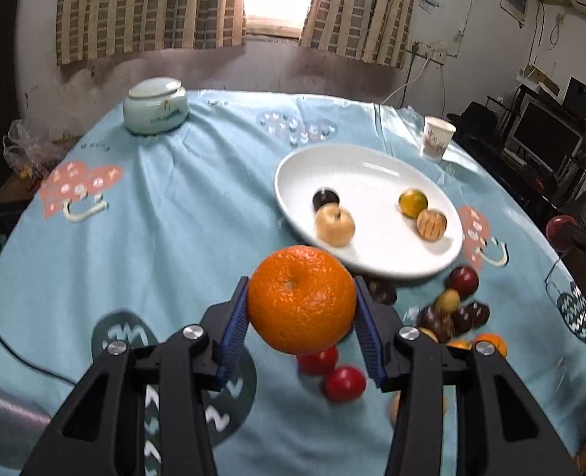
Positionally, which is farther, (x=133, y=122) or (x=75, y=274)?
(x=133, y=122)

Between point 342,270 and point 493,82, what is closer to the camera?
point 342,270

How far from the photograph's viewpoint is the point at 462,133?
43.16 inches

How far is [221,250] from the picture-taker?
27.0 centimetres

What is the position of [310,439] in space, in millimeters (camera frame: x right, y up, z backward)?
(12, -153, -156)

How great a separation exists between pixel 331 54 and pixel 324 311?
117.8 cm

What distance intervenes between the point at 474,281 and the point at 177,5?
1.102 metres

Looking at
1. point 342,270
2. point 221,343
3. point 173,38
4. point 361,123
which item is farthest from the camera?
point 173,38

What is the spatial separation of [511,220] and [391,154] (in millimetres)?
276

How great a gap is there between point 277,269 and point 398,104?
1.326 meters

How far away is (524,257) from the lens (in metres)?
0.314

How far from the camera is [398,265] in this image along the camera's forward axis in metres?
0.280

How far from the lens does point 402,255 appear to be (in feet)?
0.959

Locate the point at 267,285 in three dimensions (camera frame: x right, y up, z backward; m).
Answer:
(-0.010, -0.018, -0.100)

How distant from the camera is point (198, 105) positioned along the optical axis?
0.496 metres

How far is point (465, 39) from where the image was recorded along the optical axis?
2.830 ft

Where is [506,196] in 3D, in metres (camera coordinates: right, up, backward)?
(0.470, 0.080, -0.439)

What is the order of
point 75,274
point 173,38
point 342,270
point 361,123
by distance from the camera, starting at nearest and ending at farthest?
point 342,270 → point 75,274 → point 361,123 → point 173,38

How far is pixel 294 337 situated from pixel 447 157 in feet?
1.928

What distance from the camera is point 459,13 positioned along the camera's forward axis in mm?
755

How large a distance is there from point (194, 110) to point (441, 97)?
1.276 metres

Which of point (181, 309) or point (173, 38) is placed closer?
point (181, 309)

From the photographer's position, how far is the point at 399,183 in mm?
392
